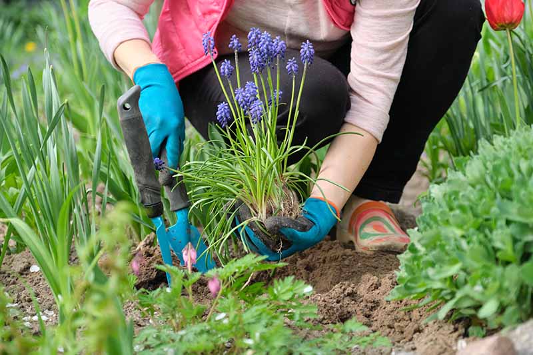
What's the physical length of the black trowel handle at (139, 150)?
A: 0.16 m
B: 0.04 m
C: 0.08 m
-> A: 0.16 m
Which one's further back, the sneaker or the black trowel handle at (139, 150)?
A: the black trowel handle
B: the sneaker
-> B: the sneaker
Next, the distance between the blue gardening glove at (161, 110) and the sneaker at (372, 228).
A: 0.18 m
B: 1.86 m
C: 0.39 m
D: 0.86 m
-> C: 0.39 m
